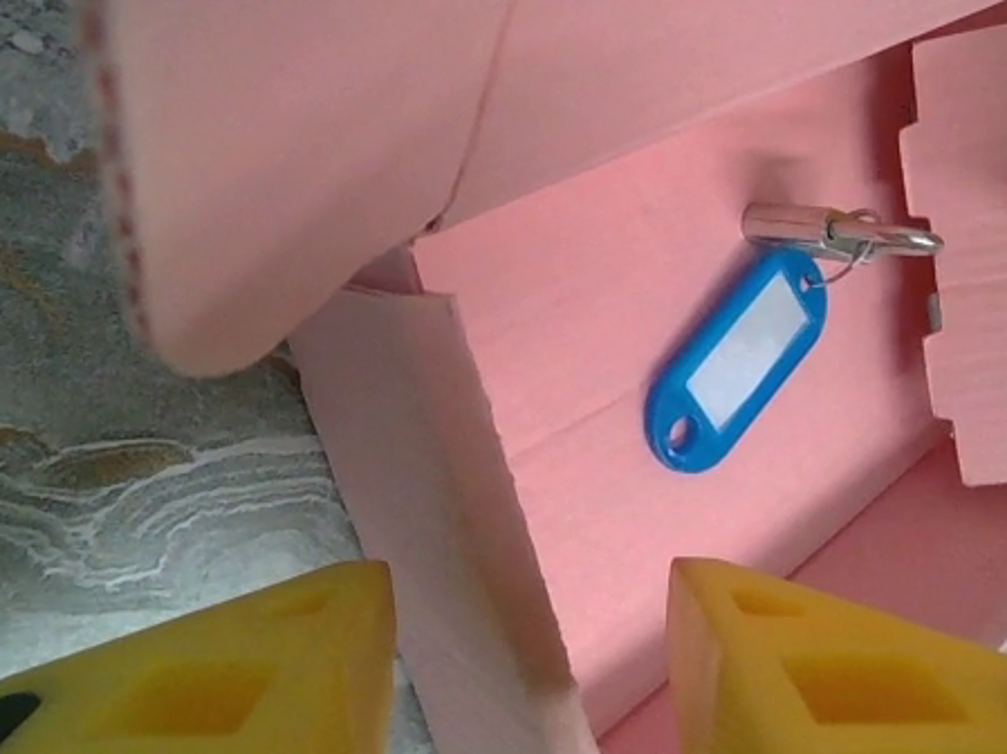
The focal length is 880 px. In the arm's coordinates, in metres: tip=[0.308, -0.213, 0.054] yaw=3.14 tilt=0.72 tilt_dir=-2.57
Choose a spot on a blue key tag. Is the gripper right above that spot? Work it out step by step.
Blue key tag: at (741, 366)
Going straight down, the gripper lands at: (528, 610)
Offset right in the image ≈ 0.074 m
Offset up in the image ≈ 0.013 m
Image right, in the arm's axes = (cos(yaw), sin(yaw)) = (cos(3.14), sin(3.14)) = (-1.000, 0.002)
Image up, in the arm's axes = (-sin(yaw), cos(yaw)) = (-0.002, -1.000)
Move = offset right * image right + offset up * image up = 0.074 * (-1.000, 0.002) + 0.013 * (-0.002, -1.000) = (-0.074, -0.013) m
Target = tip + move = (0.308, -0.213) + (-0.074, -0.013) = (0.234, -0.226) m
Length of the move = sqrt((-0.074)^2 + (-0.013)^2) = 0.075 m
Lined up (within 0.02 m)? 0.075 >= 0.02, so no
